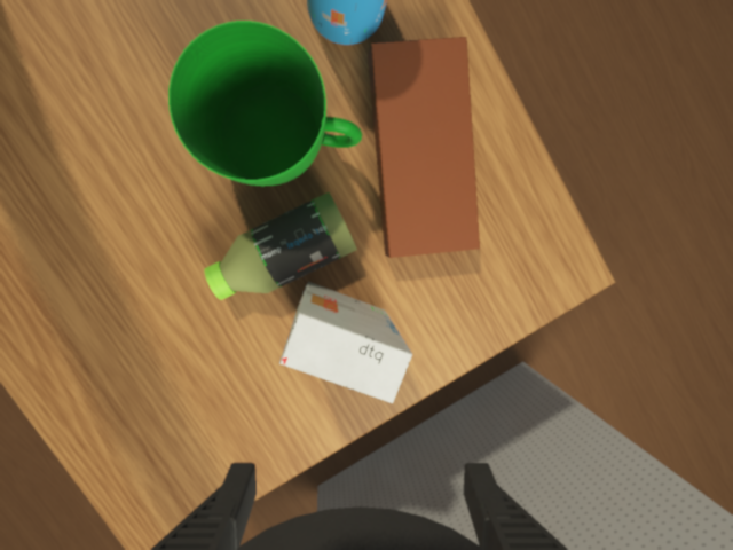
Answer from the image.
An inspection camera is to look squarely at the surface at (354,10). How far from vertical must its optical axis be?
90°.

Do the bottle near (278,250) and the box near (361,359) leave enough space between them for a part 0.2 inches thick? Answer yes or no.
Yes.

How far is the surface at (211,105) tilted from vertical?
5°.

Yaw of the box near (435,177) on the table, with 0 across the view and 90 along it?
85°.

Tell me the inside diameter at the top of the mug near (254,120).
3.8 inches.

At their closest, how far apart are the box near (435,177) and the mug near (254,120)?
0.9 inches.

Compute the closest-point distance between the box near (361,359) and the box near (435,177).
1.9 inches.

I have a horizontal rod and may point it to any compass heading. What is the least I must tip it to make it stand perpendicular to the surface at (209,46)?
0°.

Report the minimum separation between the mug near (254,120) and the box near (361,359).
3.3 inches.

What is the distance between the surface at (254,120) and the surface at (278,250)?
4.8 inches.

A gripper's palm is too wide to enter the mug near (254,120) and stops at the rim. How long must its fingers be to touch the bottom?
4.7 inches.

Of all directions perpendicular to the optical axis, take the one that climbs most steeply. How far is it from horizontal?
8°.

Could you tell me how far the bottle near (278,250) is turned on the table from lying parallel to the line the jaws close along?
26°.

